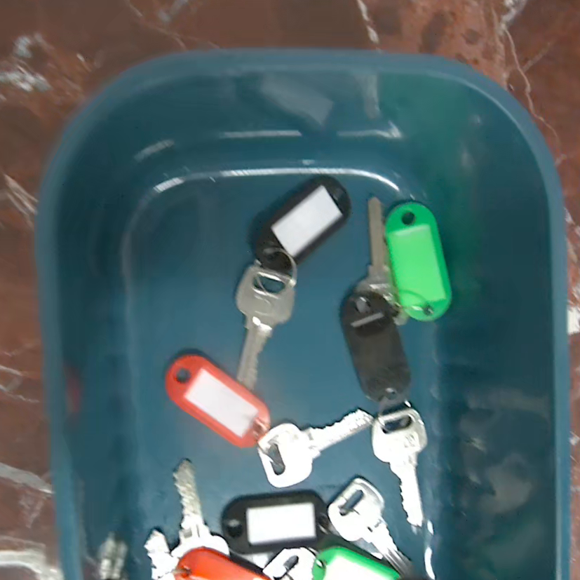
the lone red tag_width (centimetres):
2.2
the lone red tag span (centimetres):
4.9
the keys at x=275, y=523 to the lone red tag at x=219, y=407 dist (centimetres):
5.5
camera range to the storage box (centimetres):
18.2
